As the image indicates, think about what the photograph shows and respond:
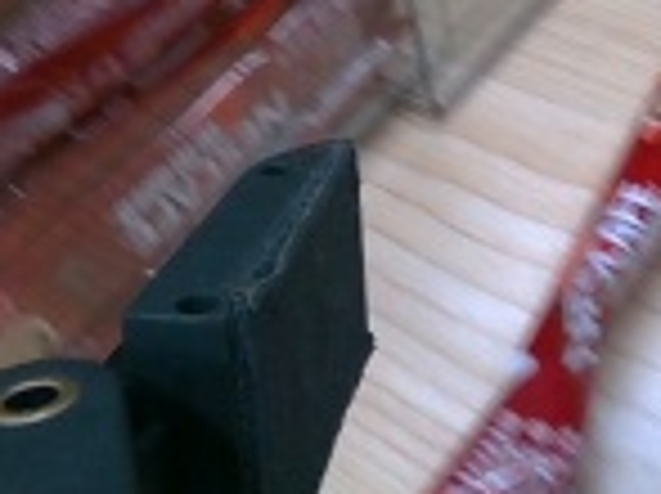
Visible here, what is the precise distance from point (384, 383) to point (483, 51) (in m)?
0.084

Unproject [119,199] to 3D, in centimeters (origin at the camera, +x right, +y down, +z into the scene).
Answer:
(-3.3, -0.8, 17.2)

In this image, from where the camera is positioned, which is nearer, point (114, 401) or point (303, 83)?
point (114, 401)

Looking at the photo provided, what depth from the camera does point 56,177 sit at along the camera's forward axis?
162 mm

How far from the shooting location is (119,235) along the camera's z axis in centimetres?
17.5

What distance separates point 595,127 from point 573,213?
24 millimetres

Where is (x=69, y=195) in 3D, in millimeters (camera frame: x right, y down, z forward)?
(-39, -8, 165)

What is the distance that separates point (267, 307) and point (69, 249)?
9.7 centimetres

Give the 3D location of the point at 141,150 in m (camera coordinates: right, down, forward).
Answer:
(-0.030, -0.016, 0.171)

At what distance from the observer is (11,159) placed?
0.154m

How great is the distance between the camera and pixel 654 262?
0.590ft

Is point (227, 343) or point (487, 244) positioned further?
point (487, 244)

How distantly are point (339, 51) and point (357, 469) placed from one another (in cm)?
8.0

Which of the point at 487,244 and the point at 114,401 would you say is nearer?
the point at 114,401

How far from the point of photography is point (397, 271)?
7.65 inches

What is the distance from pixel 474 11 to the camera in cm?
22.3

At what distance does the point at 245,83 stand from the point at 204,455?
0.373 feet

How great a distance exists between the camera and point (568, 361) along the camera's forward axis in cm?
15.2

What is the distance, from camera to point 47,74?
151 millimetres

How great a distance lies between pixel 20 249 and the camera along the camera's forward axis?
0.532 ft

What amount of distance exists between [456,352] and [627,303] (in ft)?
0.108
